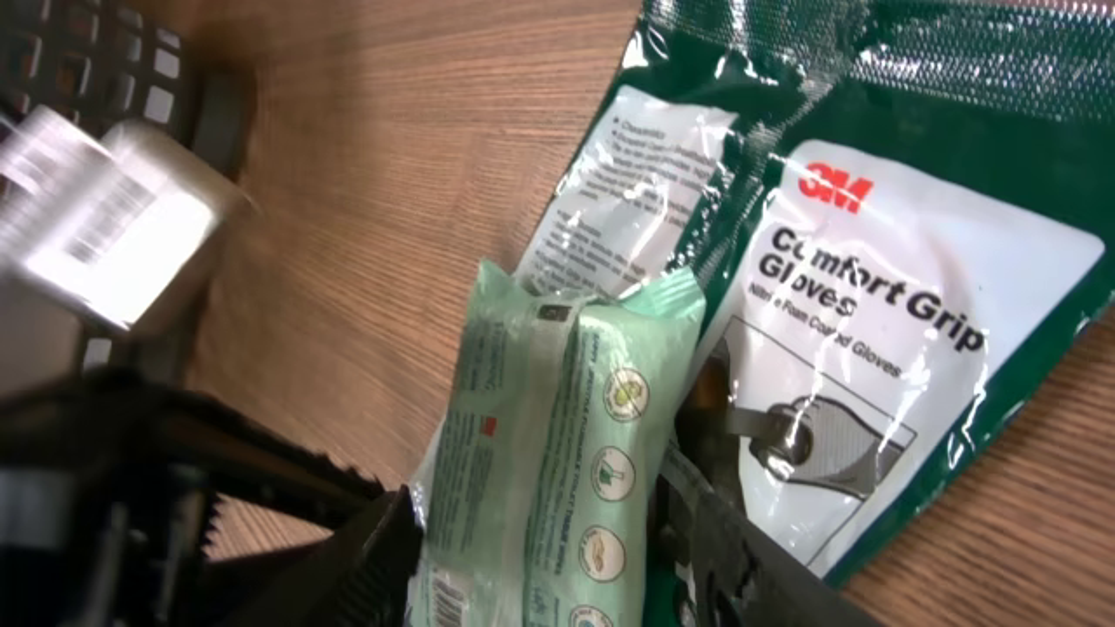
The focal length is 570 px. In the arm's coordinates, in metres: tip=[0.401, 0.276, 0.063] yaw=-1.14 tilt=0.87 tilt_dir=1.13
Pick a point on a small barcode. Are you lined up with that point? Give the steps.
Small barcode: at (117, 208)
Going straight down, the gripper lands at: (663, 496)
Error right in the image ~ -0.080 m
Error up in the image ~ 0.060 m
Image right, in the arm's axes = (cos(yaw), sin(yaw)) = (cos(-1.14), sin(-1.14)) = (0.418, -0.909)
Image up, in the arm's axes = (-sin(yaw), cos(yaw)) = (0.909, 0.418)
Move = error right * image right + error up * image up = -0.080 * (0.418, -0.909) + 0.060 * (0.909, 0.418) = (0.021, 0.098) m
Goal = tip + move = (0.401, 0.276) + (0.021, 0.098) = (0.422, 0.374) m
Length of the move = sqrt(0.021**2 + 0.098**2) = 0.100 m
Lined up (within 0.02 m)? 0.100 >= 0.02, so no
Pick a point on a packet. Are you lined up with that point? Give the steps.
Packet: at (547, 450)
Going straight down, the gripper lands at: (663, 496)
Error right in the image ~ -0.029 m
Error up in the image ~ 0.010 m
Image right, in the arm's axes = (cos(yaw), sin(yaw)) = (cos(-1.14), sin(-1.14)) = (0.418, -0.909)
Image up, in the arm's axes = (-sin(yaw), cos(yaw)) = (0.909, 0.418)
Move = error right * image right + error up * image up = -0.029 * (0.418, -0.909) + 0.010 * (0.909, 0.418) = (-0.003, 0.031) m
Goal = tip + move = (0.401, 0.276) + (-0.003, 0.031) = (0.398, 0.307) m
Length of the move = sqrt((-0.003)**2 + 0.031**2) = 0.031 m
Lined up (within 0.02 m)? 0.031 >= 0.02, so no
